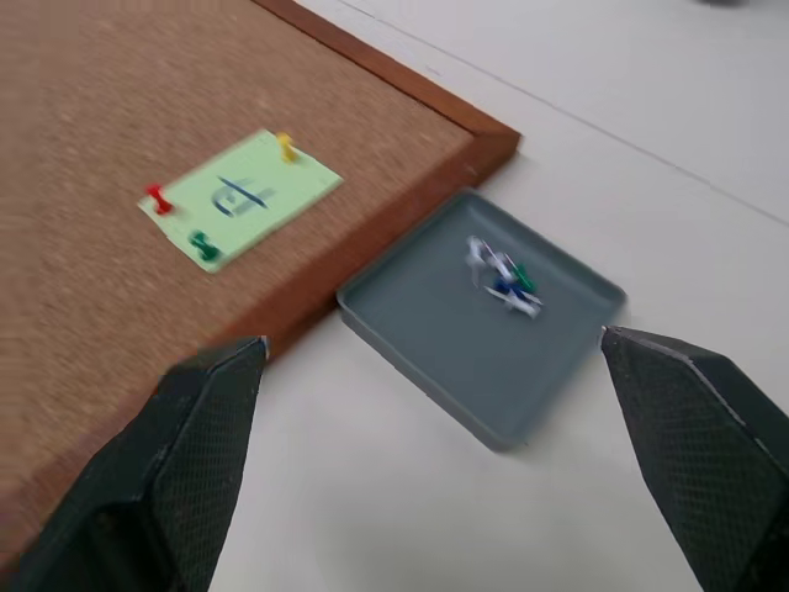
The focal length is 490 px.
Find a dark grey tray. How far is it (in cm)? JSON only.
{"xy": [488, 363], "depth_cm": 19.6}
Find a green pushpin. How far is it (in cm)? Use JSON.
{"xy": [199, 239], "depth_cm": 20.2}
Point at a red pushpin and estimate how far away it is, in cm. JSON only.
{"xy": [163, 206], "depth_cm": 20.9}
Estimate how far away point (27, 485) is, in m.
0.153
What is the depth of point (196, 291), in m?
0.193
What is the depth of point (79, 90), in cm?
25.0
